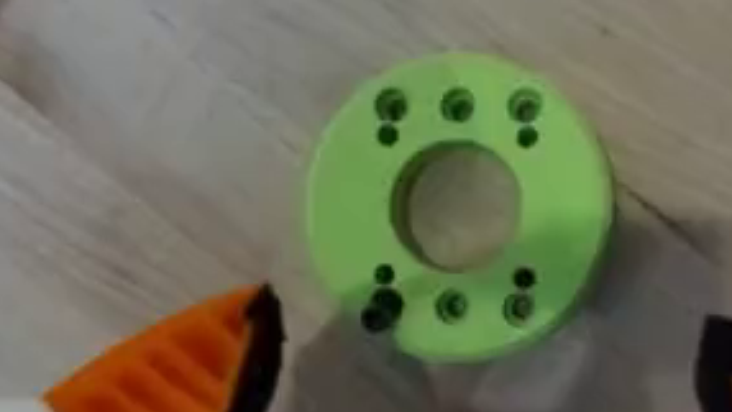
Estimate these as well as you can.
[request] Which of the point at 3,326 and the point at 543,293 is the camera farther from?
[reply] the point at 3,326
[request] Looking from the camera, how much further away is the point at 231,106 than the point at 467,321? A rough figure will do.
[reply] roughly 4 centimeters
[request] How far back from the lens is the point at 351,354? A rough figure will do.
[reply] roughly 29 centimeters
[request] What is the distance between the point at 543,293 and the point at 351,354, measured point to point? A rough figure will do.
[reply] roughly 7 centimeters
